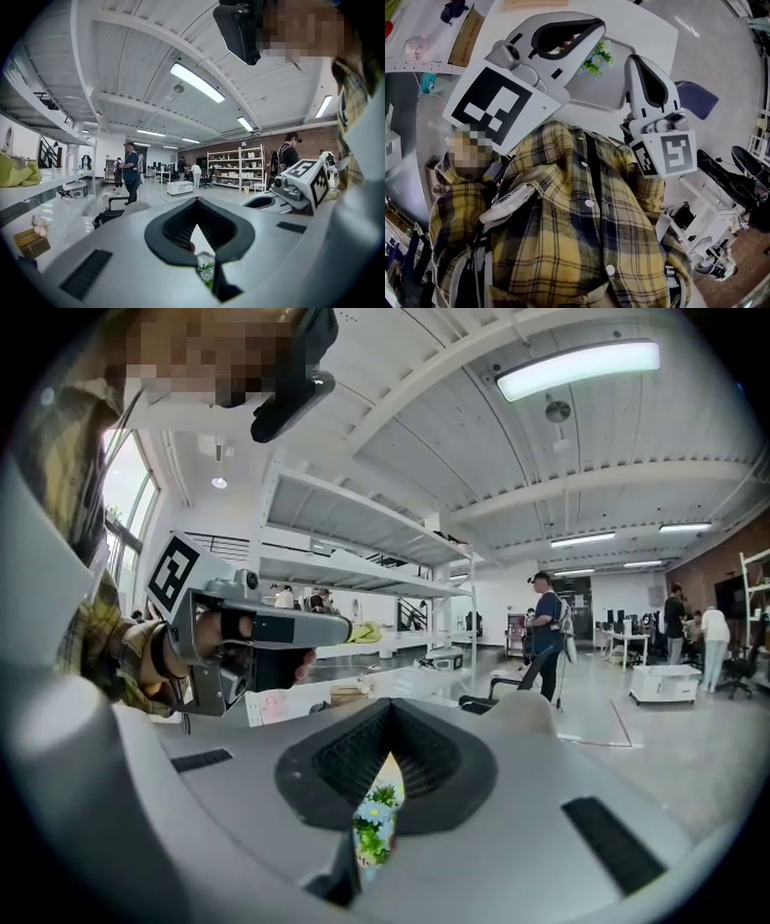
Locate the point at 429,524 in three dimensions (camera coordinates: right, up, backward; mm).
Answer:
(589, 1254, -2452)

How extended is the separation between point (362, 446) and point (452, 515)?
6.288 ft

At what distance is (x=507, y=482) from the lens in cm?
183.4

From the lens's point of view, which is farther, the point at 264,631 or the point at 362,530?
the point at 362,530

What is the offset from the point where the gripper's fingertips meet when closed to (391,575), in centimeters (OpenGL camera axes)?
(2.0, 26.8, -100.4)

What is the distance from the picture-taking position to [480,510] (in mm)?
2364

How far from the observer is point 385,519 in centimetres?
118.6

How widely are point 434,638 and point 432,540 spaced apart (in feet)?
2.850

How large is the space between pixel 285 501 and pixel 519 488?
2795mm

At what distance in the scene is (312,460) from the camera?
1.335 metres

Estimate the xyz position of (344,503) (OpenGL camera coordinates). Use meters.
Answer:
(-0.273, 0.652, -0.996)

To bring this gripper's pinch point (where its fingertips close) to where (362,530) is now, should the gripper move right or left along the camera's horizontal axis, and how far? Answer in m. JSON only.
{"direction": "left", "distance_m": 0.217}

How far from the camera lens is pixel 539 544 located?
325.7cm

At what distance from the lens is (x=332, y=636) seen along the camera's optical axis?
14.2cm

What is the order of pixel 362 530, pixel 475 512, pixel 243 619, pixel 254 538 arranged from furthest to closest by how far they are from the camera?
pixel 475 512, pixel 362 530, pixel 254 538, pixel 243 619

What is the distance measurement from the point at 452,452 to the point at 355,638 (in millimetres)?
2146

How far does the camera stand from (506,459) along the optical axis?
1475 mm

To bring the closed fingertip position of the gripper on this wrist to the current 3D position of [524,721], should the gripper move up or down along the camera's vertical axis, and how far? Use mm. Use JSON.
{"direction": "down", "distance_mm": 492}

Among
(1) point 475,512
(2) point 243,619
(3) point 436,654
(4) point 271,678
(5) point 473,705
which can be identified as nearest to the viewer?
(2) point 243,619

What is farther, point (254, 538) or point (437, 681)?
point (437, 681)

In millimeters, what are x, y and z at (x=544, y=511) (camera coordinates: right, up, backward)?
(2586, 1644, -2249)

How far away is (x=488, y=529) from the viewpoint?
3.124 meters

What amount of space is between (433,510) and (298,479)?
2.102m

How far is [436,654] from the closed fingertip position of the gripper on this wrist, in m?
1.880

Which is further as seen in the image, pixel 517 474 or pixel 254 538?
pixel 517 474

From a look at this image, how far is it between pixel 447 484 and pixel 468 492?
35.8cm

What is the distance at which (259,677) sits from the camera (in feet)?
0.466
